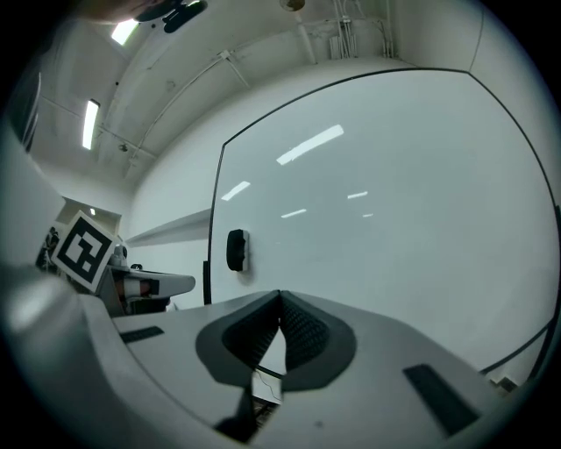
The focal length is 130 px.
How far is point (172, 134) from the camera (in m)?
1.545
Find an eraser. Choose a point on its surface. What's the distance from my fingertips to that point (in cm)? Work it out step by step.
Where the fingertips would meet: pixel (274, 286), depth ≈ 10.7 cm
Eraser: pixel (237, 250), depth ≈ 33.1 cm
Ahead = object depth - fingertip depth = 33.1 - 10.7 = 22.4 cm
Right of the fingertips ≈ -10.9 cm
Down from the fingertips ≈ 1.4 cm
Distance = sqrt(ahead^2 + right^2 + down^2) = sqrt(22.4^2 + (-10.9)^2 + 1.4^2) = 25.0 cm
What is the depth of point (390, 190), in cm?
20.3
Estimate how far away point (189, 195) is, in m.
0.911
